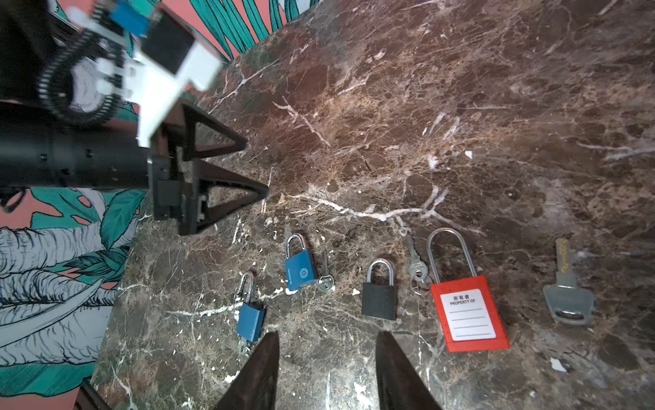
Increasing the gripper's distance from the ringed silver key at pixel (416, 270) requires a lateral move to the left.
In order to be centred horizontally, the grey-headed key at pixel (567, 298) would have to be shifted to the left.
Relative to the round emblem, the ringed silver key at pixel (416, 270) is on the right in the image.
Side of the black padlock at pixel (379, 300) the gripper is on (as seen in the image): left
